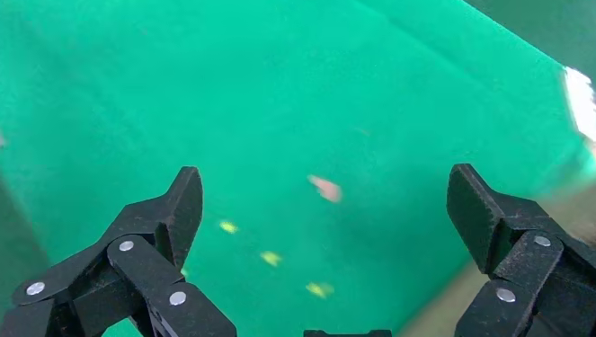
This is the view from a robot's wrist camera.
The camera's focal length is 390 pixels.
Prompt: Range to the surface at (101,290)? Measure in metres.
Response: Roughly 0.10 m.

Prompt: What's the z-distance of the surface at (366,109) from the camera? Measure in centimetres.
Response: Roughly 45 cm.

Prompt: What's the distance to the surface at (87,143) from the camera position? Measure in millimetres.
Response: Roughly 525 mm.

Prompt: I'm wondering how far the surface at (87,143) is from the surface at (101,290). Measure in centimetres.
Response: Roughly 49 cm.

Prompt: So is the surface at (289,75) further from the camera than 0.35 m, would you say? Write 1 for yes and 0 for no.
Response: 1

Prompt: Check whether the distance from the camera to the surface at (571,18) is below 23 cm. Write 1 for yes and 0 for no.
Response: 0

